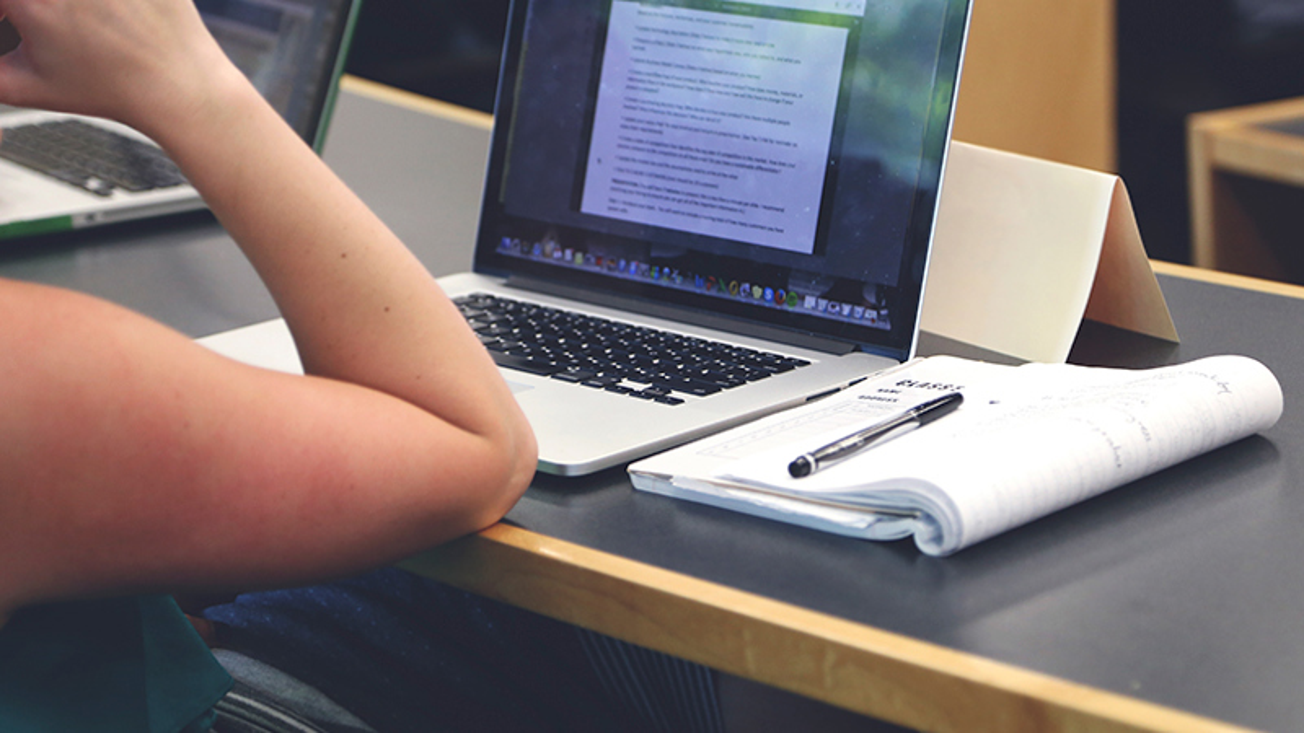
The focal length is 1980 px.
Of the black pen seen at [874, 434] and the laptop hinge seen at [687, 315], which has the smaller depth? the black pen
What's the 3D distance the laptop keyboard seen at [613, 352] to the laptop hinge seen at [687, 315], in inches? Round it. 4 in
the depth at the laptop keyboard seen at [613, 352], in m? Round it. 1.31 m
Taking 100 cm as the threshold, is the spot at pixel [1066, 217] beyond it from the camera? yes
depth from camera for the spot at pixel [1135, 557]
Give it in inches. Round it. 41 in
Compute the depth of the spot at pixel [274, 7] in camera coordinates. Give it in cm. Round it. 178 cm
